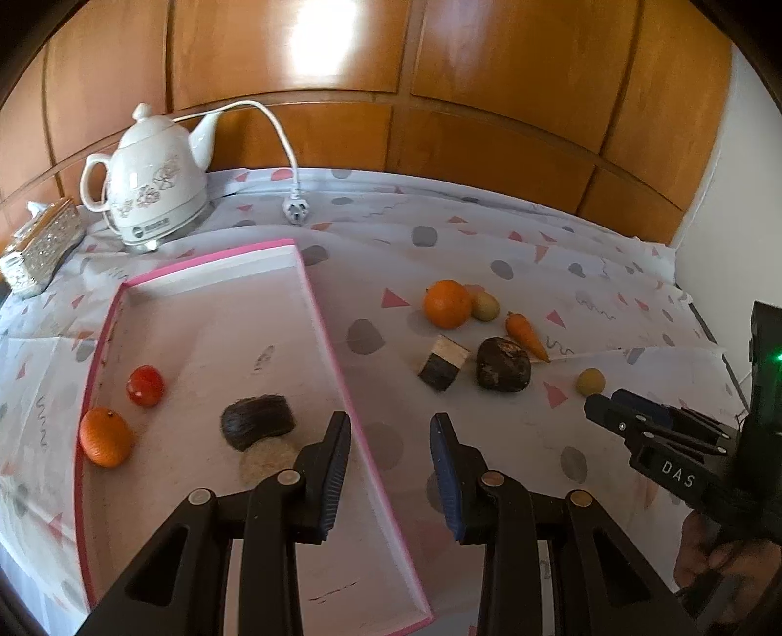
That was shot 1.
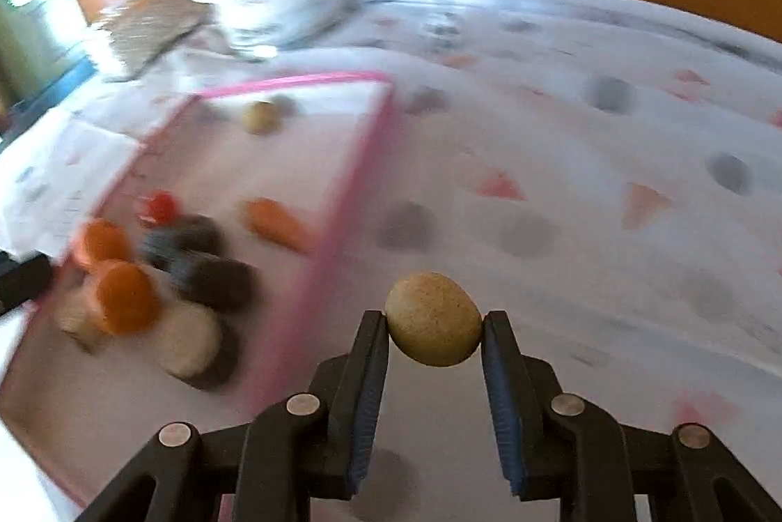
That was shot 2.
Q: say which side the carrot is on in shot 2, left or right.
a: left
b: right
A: a
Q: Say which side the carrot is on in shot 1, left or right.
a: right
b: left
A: a
